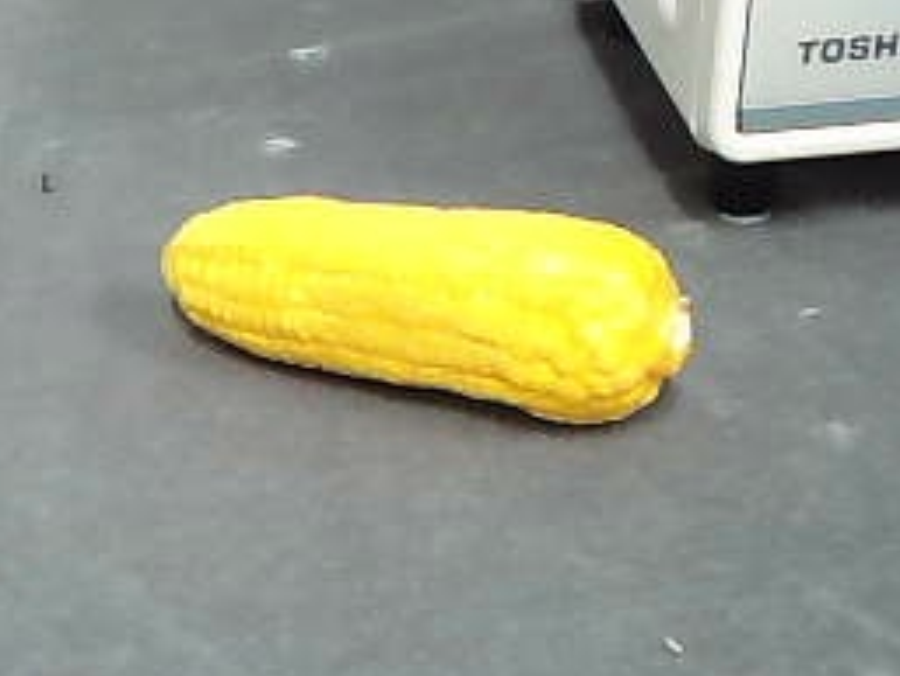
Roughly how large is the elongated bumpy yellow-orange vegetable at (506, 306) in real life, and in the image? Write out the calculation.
Actual size ~ 13.0 cm
Endpoints: (173, 240), (688, 343)
Apparent size = sqrt((688 - 173)**2 + (343 - 240)**2) = 525 px
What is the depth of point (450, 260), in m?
0.356
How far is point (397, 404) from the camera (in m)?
0.378
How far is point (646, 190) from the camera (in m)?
0.460
